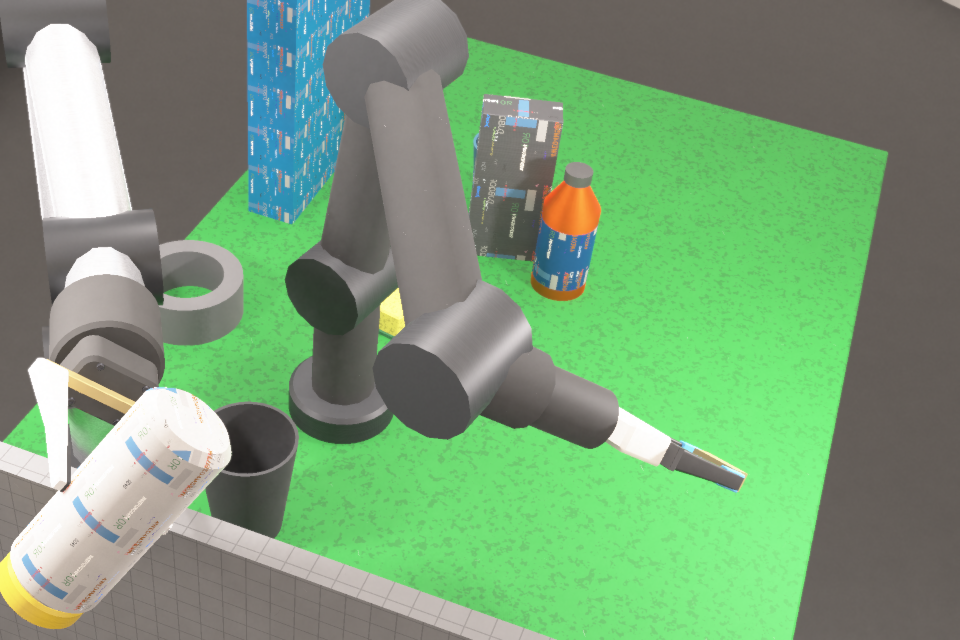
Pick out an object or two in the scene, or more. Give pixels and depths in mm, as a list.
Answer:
- bottle (566, 236): 1408 mm

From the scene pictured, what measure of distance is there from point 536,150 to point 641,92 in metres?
0.467

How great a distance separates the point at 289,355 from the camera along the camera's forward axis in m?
1.353

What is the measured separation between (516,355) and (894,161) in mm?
2544

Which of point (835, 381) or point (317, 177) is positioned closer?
point (835, 381)

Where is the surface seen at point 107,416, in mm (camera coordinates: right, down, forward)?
(-242, 63, 848)

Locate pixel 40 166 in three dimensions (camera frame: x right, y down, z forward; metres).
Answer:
(-0.351, -0.123, 1.045)

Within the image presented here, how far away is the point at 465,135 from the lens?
1.699 metres

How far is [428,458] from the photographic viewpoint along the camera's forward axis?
1266 millimetres

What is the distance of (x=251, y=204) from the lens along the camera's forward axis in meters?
1.519

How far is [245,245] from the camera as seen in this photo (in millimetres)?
1480

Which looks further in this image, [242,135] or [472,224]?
[242,135]

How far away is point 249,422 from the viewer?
1.153 metres

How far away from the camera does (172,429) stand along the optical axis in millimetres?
710

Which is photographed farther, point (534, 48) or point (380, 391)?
point (534, 48)

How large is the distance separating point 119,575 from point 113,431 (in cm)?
8.8

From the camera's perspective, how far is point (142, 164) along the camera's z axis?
2874 millimetres

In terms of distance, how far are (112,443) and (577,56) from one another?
2.864 metres
